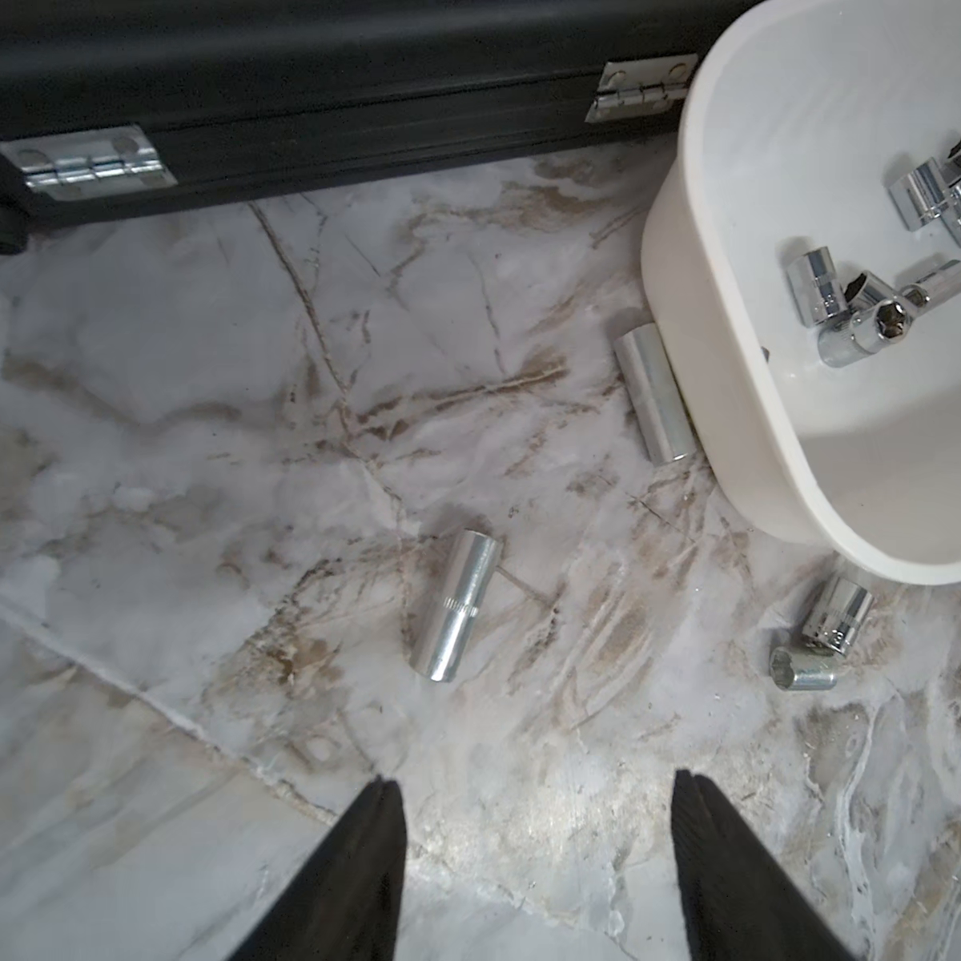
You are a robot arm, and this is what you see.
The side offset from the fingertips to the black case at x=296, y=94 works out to 0.06 meters to the left.
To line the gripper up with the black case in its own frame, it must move 0.11 meters up.
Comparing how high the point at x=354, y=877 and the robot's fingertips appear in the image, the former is lower.
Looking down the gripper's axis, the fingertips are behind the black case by 0.11 meters.
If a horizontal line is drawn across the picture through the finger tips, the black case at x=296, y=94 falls above it.
